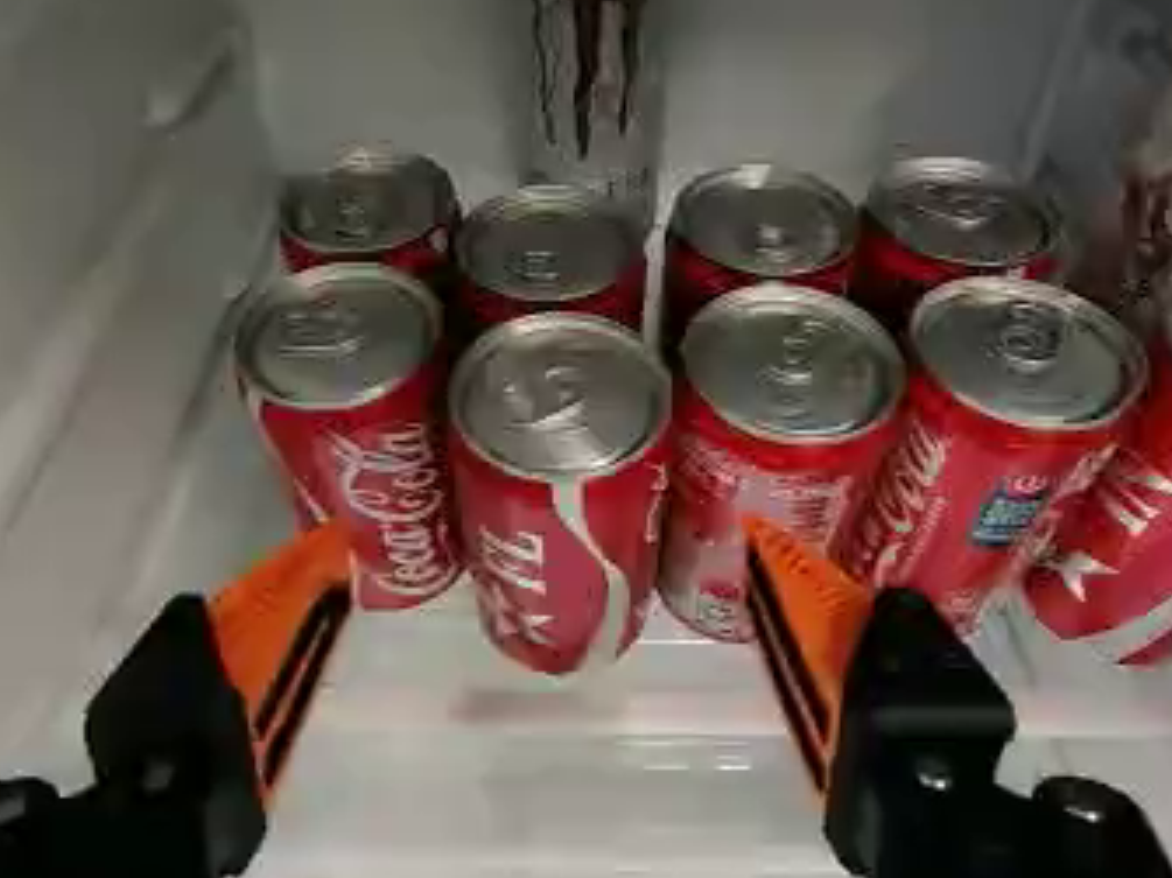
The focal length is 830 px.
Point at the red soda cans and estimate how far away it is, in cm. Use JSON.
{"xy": [523, 540], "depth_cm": 20.0}
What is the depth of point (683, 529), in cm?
22.3
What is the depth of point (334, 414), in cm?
20.1
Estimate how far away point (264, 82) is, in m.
0.390
